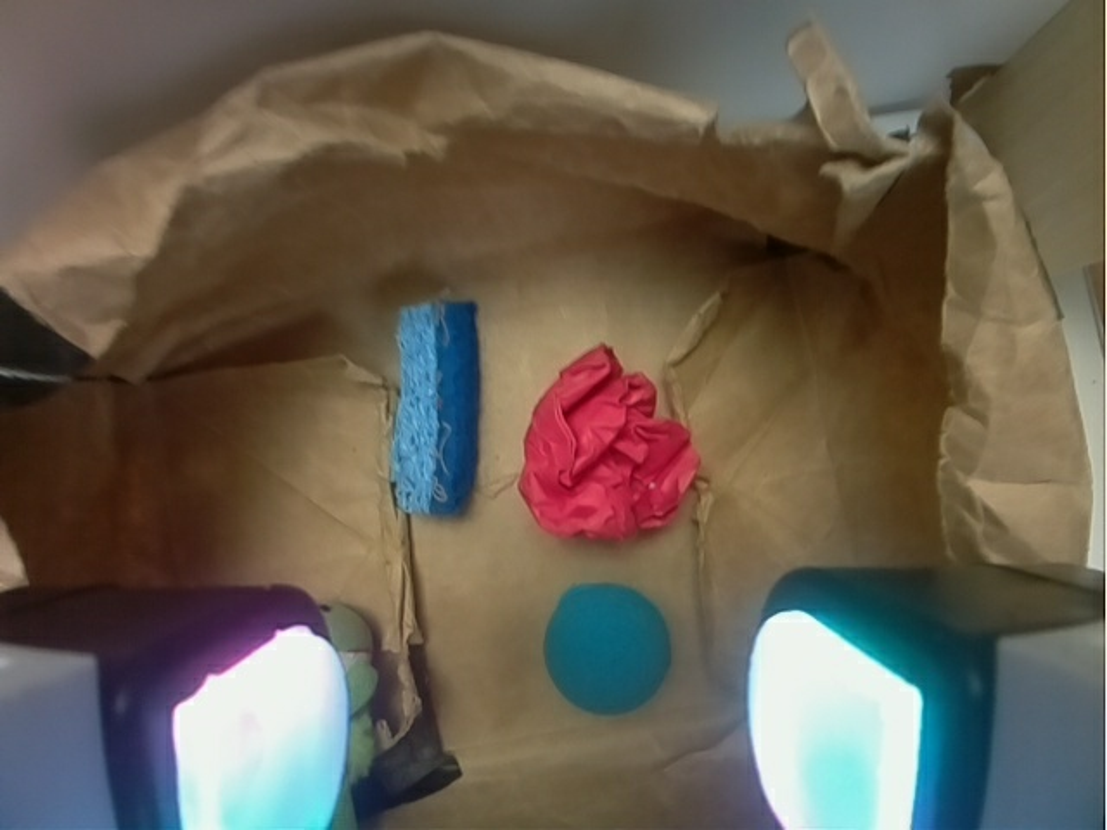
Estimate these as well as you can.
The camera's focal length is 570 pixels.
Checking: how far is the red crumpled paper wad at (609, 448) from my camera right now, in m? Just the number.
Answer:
0.167
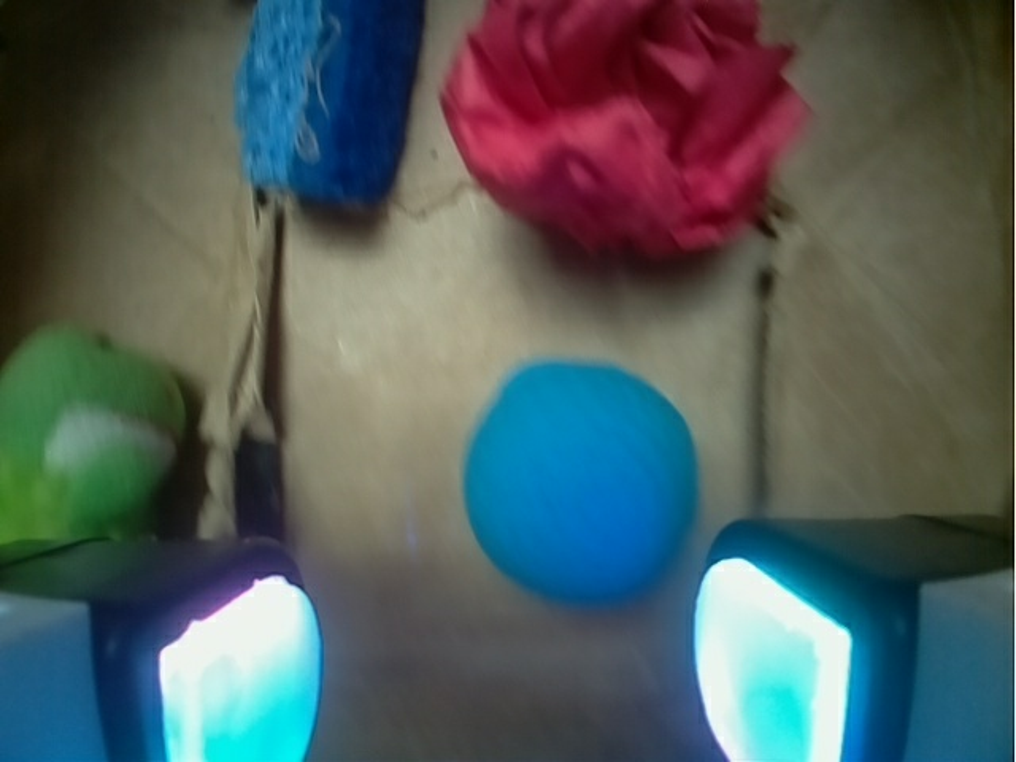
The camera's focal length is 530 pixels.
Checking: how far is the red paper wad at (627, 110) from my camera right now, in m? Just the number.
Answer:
0.070
